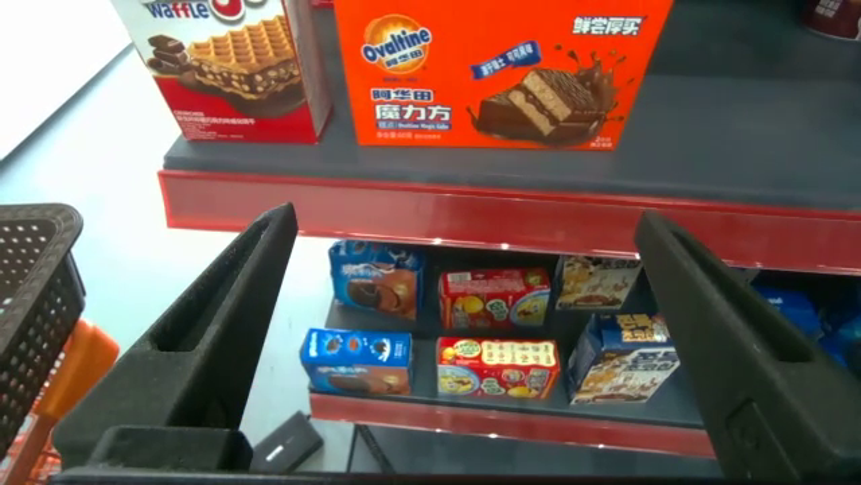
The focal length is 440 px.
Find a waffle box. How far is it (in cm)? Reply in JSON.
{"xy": [230, 61], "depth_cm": 26.1}
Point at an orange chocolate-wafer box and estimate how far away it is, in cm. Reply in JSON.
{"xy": [501, 74], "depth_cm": 25.4}
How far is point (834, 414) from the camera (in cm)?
6.9
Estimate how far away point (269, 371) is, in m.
1.25
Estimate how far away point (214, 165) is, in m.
0.30
